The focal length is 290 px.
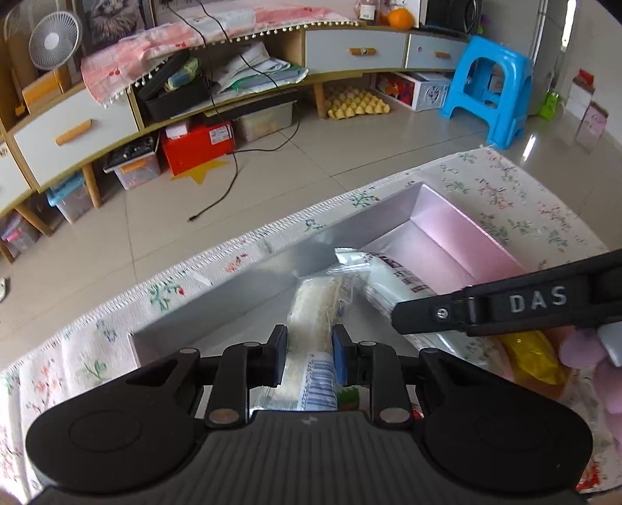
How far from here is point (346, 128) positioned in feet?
3.23

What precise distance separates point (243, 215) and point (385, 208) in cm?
55.2

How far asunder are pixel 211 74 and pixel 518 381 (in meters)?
0.97

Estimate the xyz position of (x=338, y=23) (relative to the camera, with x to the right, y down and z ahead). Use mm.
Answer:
(97, -773, 688)

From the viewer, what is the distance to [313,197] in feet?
2.49

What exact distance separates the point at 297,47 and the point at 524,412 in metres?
1.00

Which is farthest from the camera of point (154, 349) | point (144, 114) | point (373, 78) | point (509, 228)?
point (373, 78)

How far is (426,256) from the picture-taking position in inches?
9.23

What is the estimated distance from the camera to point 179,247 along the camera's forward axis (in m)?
0.66

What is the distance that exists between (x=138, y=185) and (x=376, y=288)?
0.91 meters

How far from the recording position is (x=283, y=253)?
0.602 feet

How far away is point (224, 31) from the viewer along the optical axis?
1.881ft

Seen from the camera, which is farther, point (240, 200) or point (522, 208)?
point (240, 200)

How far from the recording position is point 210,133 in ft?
2.60

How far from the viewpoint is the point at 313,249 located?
0.657 feet

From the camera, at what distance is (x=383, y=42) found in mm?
814

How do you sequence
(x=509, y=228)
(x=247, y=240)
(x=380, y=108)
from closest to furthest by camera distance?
(x=247, y=240) < (x=509, y=228) < (x=380, y=108)

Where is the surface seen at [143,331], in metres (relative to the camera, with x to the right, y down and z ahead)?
(-0.093, 0.038, 0.143)

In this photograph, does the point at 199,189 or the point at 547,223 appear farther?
the point at 199,189

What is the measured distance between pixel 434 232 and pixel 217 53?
85.2 centimetres

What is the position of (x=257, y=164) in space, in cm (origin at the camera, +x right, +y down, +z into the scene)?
(-15.4, -30.6, 84.6)

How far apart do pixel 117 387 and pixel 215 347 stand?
0.12m

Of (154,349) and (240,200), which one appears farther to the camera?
(240,200)
